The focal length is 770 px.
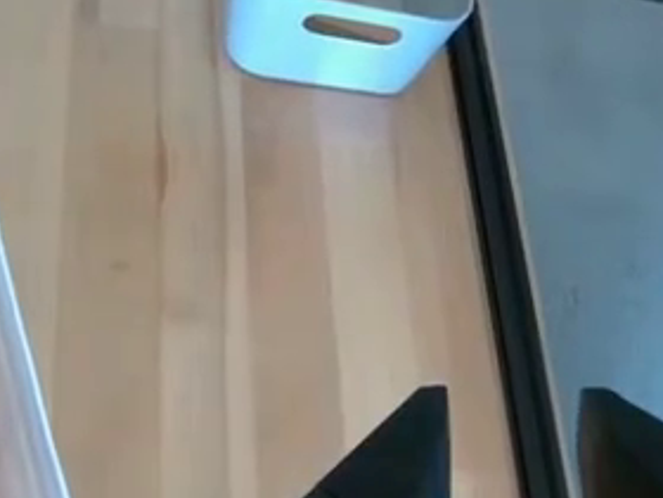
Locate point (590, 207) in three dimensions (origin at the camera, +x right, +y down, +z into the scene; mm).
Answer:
(578, -93, 1650)

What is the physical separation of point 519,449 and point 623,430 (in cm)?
36.3

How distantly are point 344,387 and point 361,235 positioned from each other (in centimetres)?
9.6

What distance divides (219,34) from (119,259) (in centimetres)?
16.6

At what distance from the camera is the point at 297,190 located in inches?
18.35

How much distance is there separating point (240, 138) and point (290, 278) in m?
0.092

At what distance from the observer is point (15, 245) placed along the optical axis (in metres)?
0.406

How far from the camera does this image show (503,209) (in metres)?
0.486

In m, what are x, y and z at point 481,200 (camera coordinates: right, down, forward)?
(0.099, -0.031, 0.492)

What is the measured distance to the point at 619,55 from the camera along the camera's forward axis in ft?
6.287

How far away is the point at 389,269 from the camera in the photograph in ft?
1.509

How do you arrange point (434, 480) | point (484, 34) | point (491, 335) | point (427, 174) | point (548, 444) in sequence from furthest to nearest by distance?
point (484, 34)
point (427, 174)
point (491, 335)
point (548, 444)
point (434, 480)

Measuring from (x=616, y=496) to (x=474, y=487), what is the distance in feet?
1.149

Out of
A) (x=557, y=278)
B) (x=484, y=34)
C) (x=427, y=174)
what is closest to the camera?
(x=427, y=174)

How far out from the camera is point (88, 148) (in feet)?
1.444

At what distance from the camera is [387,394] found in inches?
16.69

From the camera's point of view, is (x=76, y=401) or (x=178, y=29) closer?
(x=76, y=401)

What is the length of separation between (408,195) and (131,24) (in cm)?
19.3

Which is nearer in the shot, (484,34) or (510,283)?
(510,283)

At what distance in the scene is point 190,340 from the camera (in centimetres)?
40.8

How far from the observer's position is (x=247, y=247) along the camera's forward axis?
441 millimetres

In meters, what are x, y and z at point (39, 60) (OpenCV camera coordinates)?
(-0.159, -0.103, 0.455)

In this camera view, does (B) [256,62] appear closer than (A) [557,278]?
Yes
